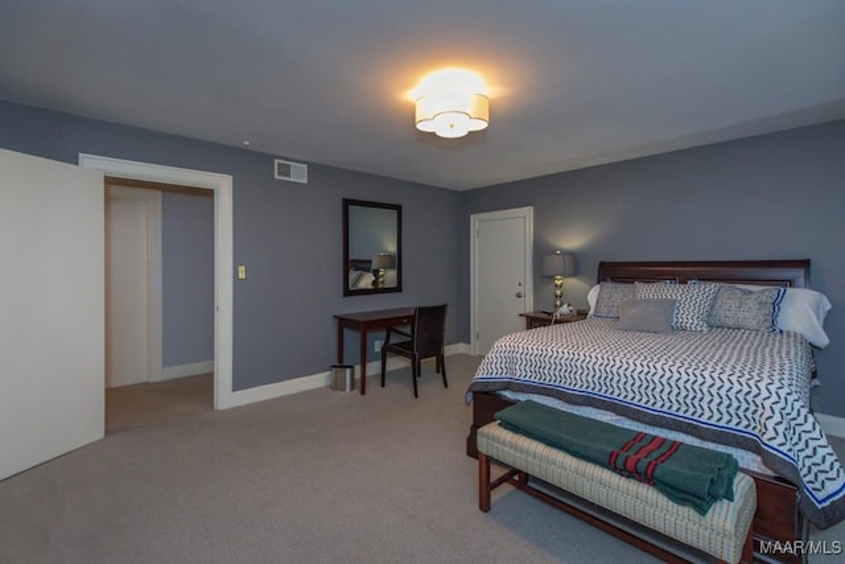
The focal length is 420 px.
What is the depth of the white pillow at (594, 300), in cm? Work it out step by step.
Edge pixels: (595, 284), (588, 317)
Physical size ≈ 33.6 cm
Apparent size = √((595 - 588)² + (317 - 284)²) = 34 px
Distance from the camera = focal length · physical size / apparent size = 420 · 33.6 / 34 = 415.1 cm
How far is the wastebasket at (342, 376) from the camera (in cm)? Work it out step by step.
Edge pixels: (343, 364), (342, 391)
Physical size ≈ 27.8 cm
Apparent size = √((343 - 342)² + (391 - 364)²) = 27 px
Distance from the camera = focal length · physical size / apparent size = 420 · 27.8 / 27 = 432.4 cm
